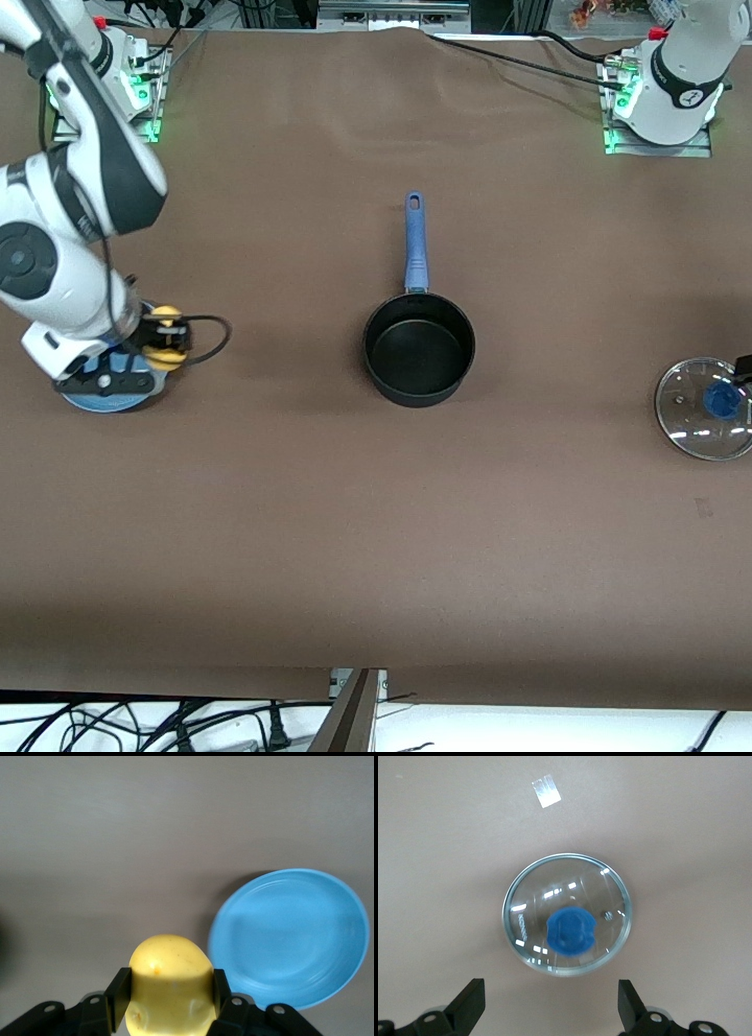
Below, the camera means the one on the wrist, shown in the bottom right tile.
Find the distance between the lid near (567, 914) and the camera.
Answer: 24.7 cm
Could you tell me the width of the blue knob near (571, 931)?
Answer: 5.2 cm
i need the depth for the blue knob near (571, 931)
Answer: 25.2 cm
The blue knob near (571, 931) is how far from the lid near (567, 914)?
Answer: 2.0 cm
